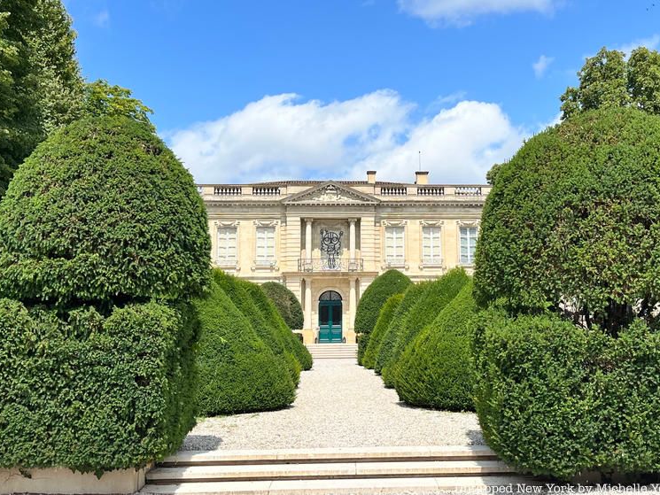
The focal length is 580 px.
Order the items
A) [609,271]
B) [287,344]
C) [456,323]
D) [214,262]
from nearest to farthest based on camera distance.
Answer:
1. [609,271]
2. [456,323]
3. [287,344]
4. [214,262]

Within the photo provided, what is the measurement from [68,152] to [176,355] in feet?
7.00

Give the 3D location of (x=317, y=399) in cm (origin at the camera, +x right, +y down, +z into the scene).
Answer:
(-24, 297, 1140)

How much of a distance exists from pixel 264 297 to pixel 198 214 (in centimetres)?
828

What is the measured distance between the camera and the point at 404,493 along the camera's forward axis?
5308 millimetres

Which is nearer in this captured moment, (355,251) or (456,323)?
(456,323)

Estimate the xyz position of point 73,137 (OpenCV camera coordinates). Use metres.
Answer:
(-2.44, -1.05, 5.59)

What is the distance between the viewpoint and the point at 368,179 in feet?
136

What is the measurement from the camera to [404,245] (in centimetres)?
3709

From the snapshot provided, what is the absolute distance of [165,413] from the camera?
5190 mm

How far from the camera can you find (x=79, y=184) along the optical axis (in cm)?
525

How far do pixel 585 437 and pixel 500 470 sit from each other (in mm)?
1043

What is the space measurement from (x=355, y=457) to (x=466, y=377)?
3771 mm

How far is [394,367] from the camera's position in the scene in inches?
486

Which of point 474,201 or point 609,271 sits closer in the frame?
point 609,271

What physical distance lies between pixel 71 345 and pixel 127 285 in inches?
26.6

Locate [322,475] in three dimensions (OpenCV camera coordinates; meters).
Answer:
(-0.07, 2.19, 5.63)

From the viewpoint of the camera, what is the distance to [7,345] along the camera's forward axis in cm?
492

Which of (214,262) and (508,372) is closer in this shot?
(508,372)

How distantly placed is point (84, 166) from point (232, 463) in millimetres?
3196

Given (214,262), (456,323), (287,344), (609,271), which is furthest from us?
(214,262)

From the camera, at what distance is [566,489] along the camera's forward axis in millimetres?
5197

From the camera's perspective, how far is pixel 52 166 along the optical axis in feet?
17.6
